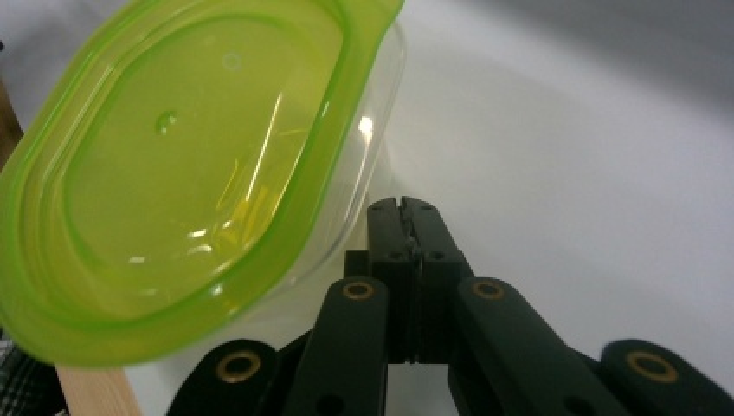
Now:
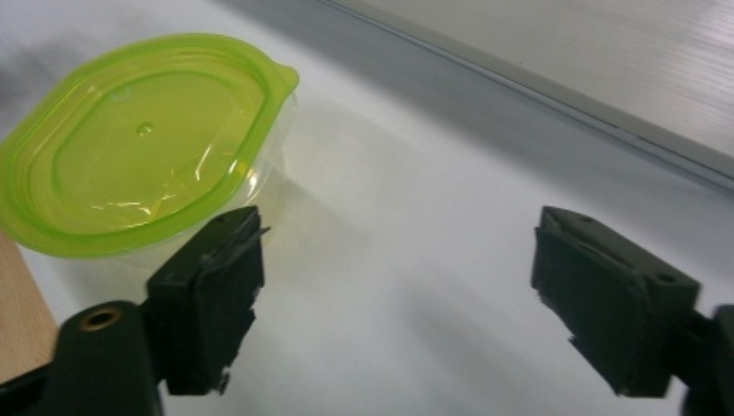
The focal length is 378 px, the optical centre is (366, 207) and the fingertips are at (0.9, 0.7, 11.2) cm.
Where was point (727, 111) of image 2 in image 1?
out of view
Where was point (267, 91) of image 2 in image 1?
[346, 23]
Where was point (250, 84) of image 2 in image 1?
[316, 17]
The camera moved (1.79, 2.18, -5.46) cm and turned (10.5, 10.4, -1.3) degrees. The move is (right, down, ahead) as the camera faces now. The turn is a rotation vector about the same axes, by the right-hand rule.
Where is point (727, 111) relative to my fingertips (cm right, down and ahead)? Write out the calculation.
In image 1: out of view, so can't triangulate
Estimated depth ≈ 16.6 cm
Right of the camera = (x − centre x) × depth / focal length = (727 − 366) × 16.6 / 378 = 15.9 cm
Down from the camera = (y − centre y) × depth / focal length = (111 − 207) × 16.6 / 378 = -4.2 cm
From the fingertips = (right, down, depth) − fingertips = (15.9, -4.2, 16.6) − (0.9, 0.7, 11.2) = (15.0, -4.9, 5.4) cm
Between the fingers? no
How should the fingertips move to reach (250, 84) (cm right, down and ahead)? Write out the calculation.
In image 1: (316, 17)
Lens distortion: small
With the camera's turn undone = (316, 17) rotated by (-10.5, -10.4, 1.3) degrees = (253, 90)
Disparity in y = 90 − 84 = 6 px, too small to triangulate
Estimated depth ≈ 15.6 cm
Right of the camera = (x − centre x) × depth / focal length = (250 − 366) × 15.6 / 378 = -4.8 cm
Down from the camera = (y − centre y) × depth / focal length = (84 − 207) × 15.6 / 378 = -5.1 cm
From the fingertips = (right, down, depth) − fingertips = (-4.8, -5.1, 15.6) − (0.9, 0.7, 11.2) = (-5.7, -5.8, 4.4) cm
Between the fingers? no
